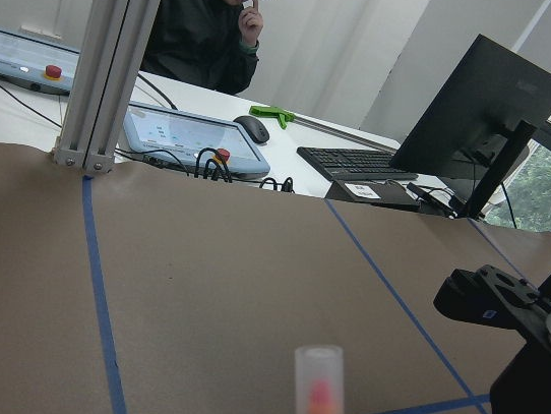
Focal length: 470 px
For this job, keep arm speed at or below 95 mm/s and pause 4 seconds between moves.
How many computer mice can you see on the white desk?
Just one
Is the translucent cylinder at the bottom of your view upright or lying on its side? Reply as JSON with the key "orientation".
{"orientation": "upright"}
How far from the camera would you say the seated operator @ <217, 22> is?
153.9 cm
which one is more distant the monitor @ <481, 116> or the spot at <312, 298>
the monitor @ <481, 116>
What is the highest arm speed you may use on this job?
The highest arm speed I may use is 95 mm/s.
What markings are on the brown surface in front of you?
The brown surface is marked with strips of blue tape forming straight lines.
